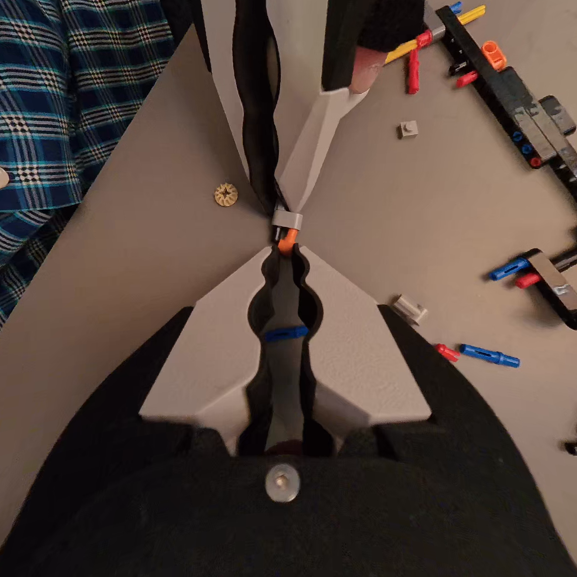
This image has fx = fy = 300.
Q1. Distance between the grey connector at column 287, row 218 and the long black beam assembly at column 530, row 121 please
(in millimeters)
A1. 129 mm.

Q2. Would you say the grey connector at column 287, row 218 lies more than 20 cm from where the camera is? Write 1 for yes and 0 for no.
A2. 0

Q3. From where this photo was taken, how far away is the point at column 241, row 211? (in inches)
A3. 6.3 in.

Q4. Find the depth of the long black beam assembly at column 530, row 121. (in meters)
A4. 0.145 m.

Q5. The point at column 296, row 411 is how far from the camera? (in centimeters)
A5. 14.6 cm.

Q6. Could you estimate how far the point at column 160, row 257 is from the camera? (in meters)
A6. 0.161 m.

